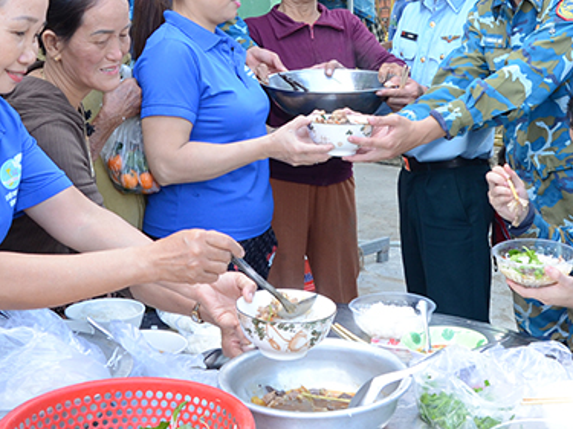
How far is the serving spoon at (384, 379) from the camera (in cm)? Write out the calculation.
Edge pixels: (354, 407), (440, 349)
Physical size parallel to the image plane: about 20.6 cm
Size in pixels = sqrt((440 - 354)^2 + (407 - 349)^2) = 104 px
Focal length: about 900 px
Depth = focal length * physical size / size in pixels = 900 * 20.6 / 104 = 178.3 cm
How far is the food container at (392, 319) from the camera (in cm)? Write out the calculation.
Edge pixels: (348, 304), (435, 308)
Physical size parallel to the image plane: about 22.0 cm
Size in pixels = sqrt((435 - 348)^2 + (308 - 304)^2) = 87 px
Depth = focal length * physical size / size in pixels = 900 * 22.0 / 87 = 227.6 cm
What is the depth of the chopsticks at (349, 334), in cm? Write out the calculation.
Edge pixels: (334, 322), (363, 342)
Physical size parallel to the image plane: about 8.4 cm
Size in pixels = sqrt((363 - 334)^2 + (342 - 322)^2) = 35 px
Depth = focal length * physical size / size in pixels = 900 * 8.4 / 35 = 216.0 cm
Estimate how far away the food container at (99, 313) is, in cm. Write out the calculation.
Edge pixels: (65, 308), (143, 316)
Physical size parallel to the image plane: about 19.8 cm
Size in pixels = sqrt((143 - 65)^2 + (316 - 308)^2) = 78 px
Depth = focal length * physical size / size in pixels = 900 * 19.8 / 78 = 228.5 cm
